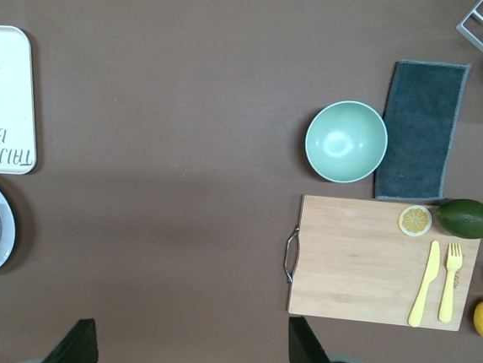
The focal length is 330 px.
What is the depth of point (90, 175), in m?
0.63
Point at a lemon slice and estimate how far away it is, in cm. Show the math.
Position in the image: (416, 219)
Endpoints: (398, 220), (432, 220)
Apparent size = 432 - 398 = 34 px
Physical size ≈ 5.9 cm
Depth = focal length · physical size / apparent size = 330 · 5.9 / 34 = 57.3 cm
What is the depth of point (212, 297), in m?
0.66
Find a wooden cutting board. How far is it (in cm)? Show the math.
Position in the image: (360, 269)
Endpoints: (379, 322), (391, 202)
Apparent size = √((391 - 379)² + (322 - 202)²) = 121 px
Physical size ≈ 23.5 cm
Depth = focal length · physical size / apparent size = 330 · 23.5 / 121 = 64.1 cm
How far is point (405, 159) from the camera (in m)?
0.58
